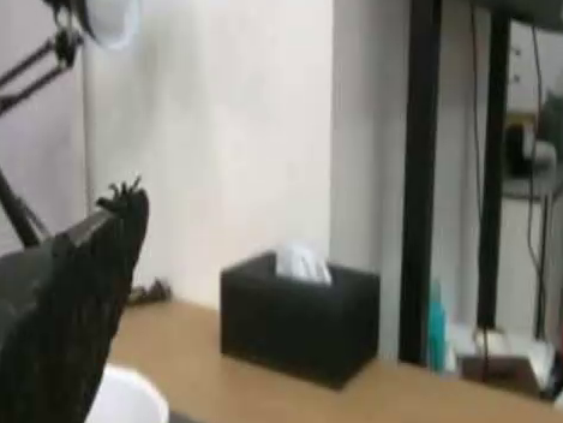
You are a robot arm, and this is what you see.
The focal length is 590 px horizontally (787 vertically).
Find the depth of the black tissue box at pixel [299, 317]. Use a full sentence. Answer: The camera is separated from the black tissue box at pixel [299, 317] by 0.791 m.
Which of these two is further from the camera: the spot at pixel [516, 379], the spot at pixel [91, 10]? Use a full sentence. Answer: Between the spot at pixel [516, 379] and the spot at pixel [91, 10], the one lying at greater depth is the spot at pixel [516, 379].
Between the spot at pixel [516, 379] and the black tissue box at pixel [299, 317], how far is it? Use a full sentence. Answer: The distance separating the black tissue box at pixel [299, 317] and the spot at pixel [516, 379] is roughly 0.485 m.
Say the depth of the spot at pixel [483, 403]. Answer in a sentence. Answer: The camera's distance to the spot at pixel [483, 403] comes out to 0.737 m.
I need to know: is the spot at pixel [366, 203] nearer the camera than the spot at pixel [17, 23] is? Answer: Yes.
is the spot at pixel [240, 204] more distant from the lens than the spot at pixel [540, 141] Answer: No.
